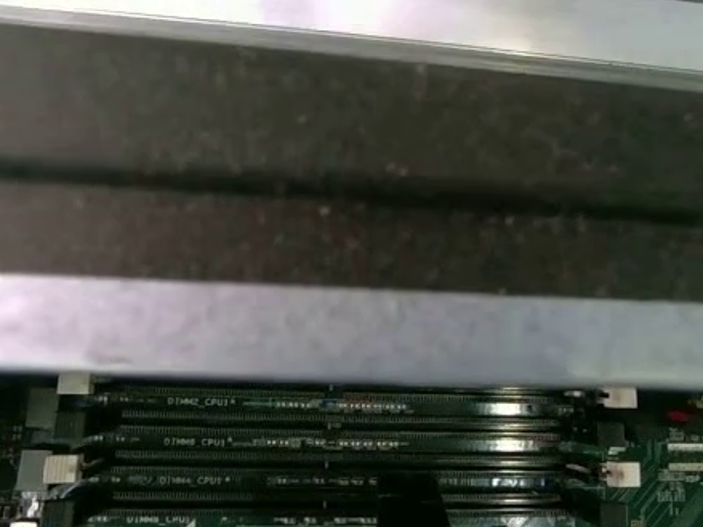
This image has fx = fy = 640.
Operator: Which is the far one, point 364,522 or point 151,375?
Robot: The more distant is point 364,522.
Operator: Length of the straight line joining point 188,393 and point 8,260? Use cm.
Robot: About 14.9 centimeters.
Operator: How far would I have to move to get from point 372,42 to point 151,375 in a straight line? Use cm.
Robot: ~21.1 centimeters
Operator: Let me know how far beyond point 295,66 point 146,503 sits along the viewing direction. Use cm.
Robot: Close to 13.5 centimeters.
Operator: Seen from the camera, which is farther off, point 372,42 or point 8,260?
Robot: It's point 372,42.
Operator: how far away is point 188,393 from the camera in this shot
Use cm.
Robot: About 17.5 centimeters from the camera.
